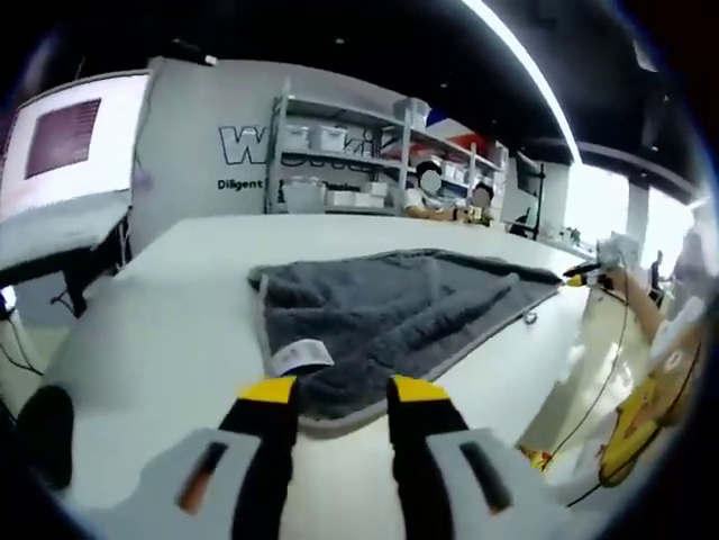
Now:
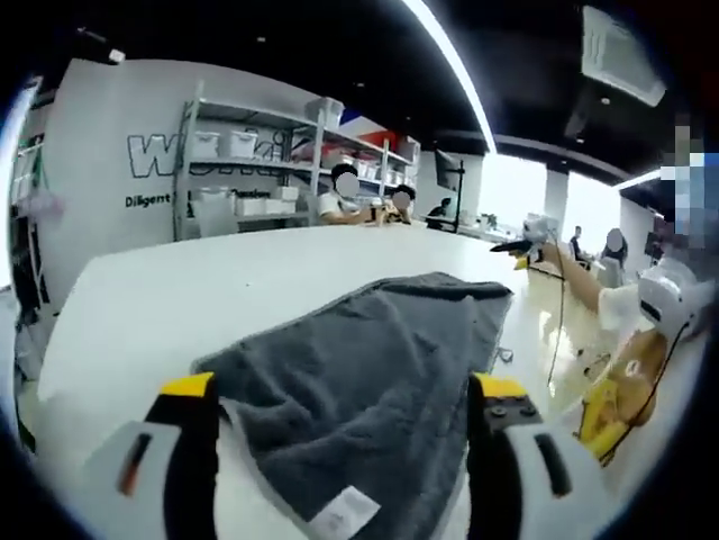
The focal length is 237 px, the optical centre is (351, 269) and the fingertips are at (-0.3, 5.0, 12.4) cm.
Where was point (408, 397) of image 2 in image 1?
[409, 306]
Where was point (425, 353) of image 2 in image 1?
[445, 293]
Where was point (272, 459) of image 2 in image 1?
[276, 308]
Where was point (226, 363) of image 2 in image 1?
[277, 267]
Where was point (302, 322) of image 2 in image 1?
[350, 261]
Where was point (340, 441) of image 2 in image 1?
[335, 314]
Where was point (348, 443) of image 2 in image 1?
[340, 316]
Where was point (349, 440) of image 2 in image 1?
[342, 315]
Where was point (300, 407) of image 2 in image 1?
[316, 291]
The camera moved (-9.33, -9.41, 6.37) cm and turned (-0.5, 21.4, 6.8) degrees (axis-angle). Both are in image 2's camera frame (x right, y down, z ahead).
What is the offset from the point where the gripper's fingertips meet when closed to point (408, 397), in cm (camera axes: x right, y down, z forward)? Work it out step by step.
Match in image 1: (409, 306)
Lens distortion: too large to triangulate
Estimated depth ~ 21.6 cm
Right of the camera ~ 6.0 cm
Down from the camera ~ 13.4 cm
Offset = (right, down, depth) - fingertips = (6.0, 13.4, 21.6) - (-0.3, 5.0, 12.4) = (6.3, 8.4, 9.2) cm
Between the fingers? no
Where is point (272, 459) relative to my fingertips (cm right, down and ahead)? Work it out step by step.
Match in image 1: (276, 308)
Lens distortion: too large to triangulate
Estimated depth ~ 13.1 cm
Right of the camera ~ -6.1 cm
Down from the camera ~ 14.8 cm
Offset = (right, down, depth) - fingertips = (-6.1, 14.8, 13.1) - (-0.3, 5.0, 12.4) = (-5.8, 9.8, 0.7) cm
Between the fingers? no
